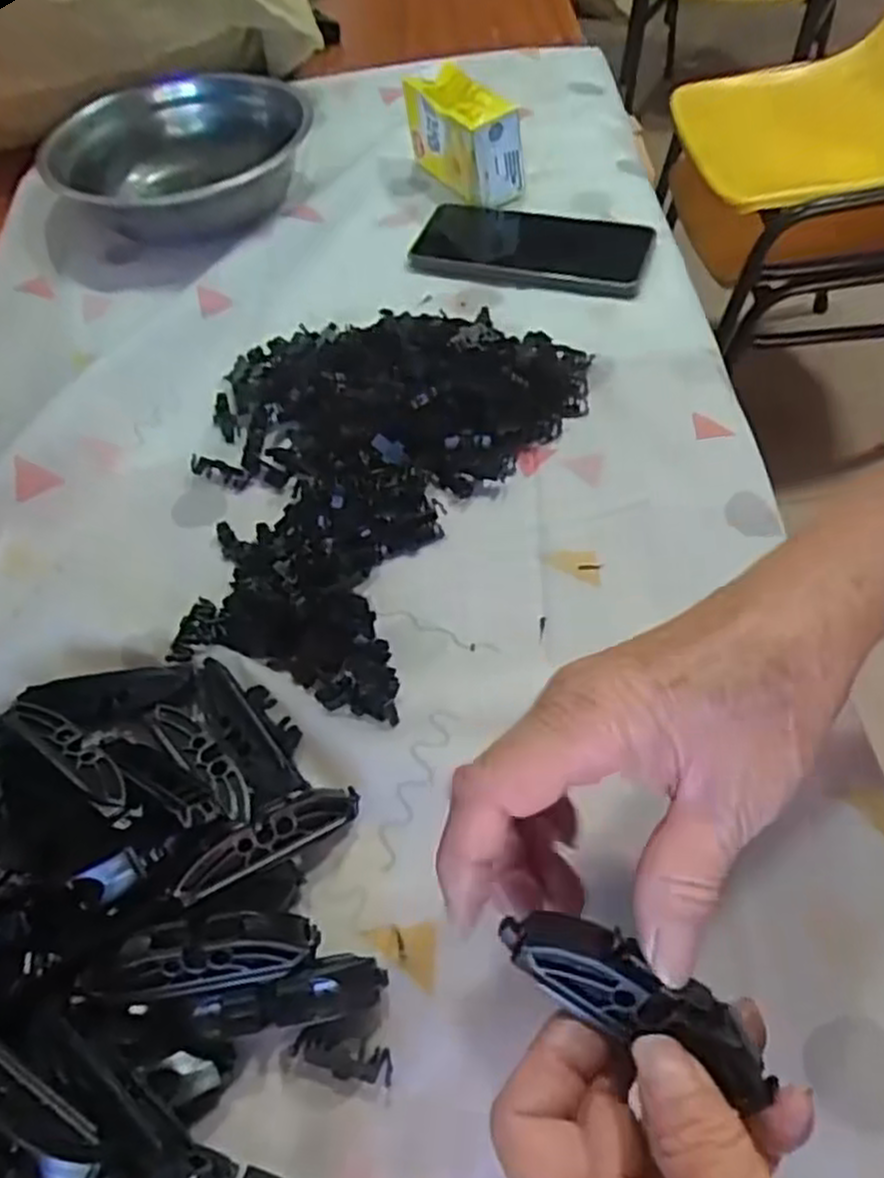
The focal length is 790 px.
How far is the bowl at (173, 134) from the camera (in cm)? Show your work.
Edge pixels: (38, 173), (311, 112)
True span: about 23.1 cm
Span in the image = sqrt((311 - 38)^2 + (173 - 112)^2) = 280 px
Depth = focal length * true span / span in the image = 790 * 23.1 / 280 = 65.2 cm
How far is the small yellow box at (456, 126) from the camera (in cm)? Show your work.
Edge pixels: (463, 70), (463, 200)
True span: about 10.1 cm
Span in the image = 200 - 70 = 130 px
Depth = focal length * true span / span in the image = 790 * 10.1 / 130 = 61.4 cm
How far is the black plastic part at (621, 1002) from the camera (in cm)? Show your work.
Edge pixels: (504, 918), (778, 1089)
True span: about 8.9 cm
Span in the image = sqrt((778 - 504)^2 + (1089 - 918)^2) = 323 px
Depth = focal length * true span / span in the image = 790 * 8.9 / 323 = 21.8 cm
